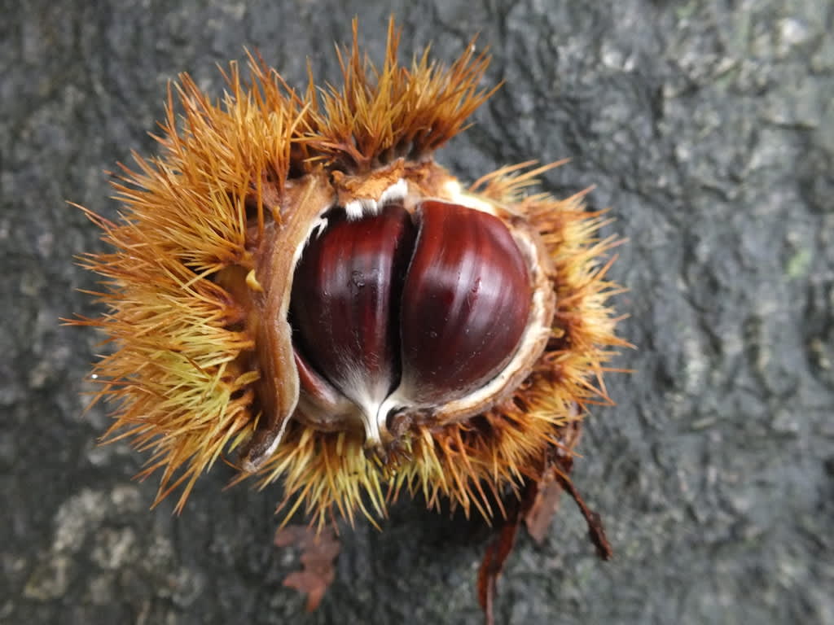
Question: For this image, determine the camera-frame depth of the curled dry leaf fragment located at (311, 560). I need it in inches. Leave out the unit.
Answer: 5.6

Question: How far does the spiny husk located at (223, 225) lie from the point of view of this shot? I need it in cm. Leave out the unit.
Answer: 9.8

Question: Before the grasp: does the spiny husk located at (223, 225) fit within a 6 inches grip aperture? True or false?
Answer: true

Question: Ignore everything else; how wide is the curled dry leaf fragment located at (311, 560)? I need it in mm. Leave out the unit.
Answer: 10

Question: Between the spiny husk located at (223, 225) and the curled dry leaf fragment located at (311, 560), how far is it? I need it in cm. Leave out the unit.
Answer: 6.7

